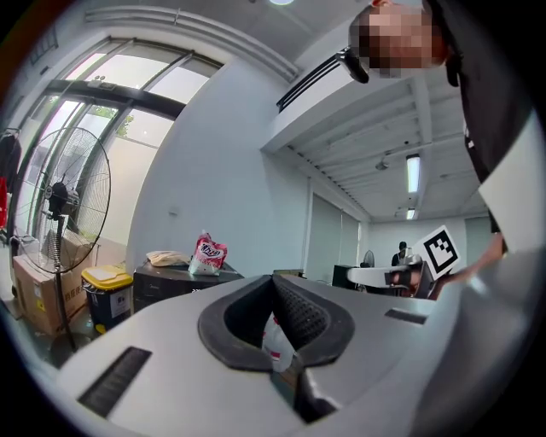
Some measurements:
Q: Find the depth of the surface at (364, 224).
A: 442.8 cm.
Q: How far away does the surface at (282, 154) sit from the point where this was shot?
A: 189.9 cm.
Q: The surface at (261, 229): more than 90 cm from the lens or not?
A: Yes.
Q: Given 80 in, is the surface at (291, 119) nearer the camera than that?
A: Yes.
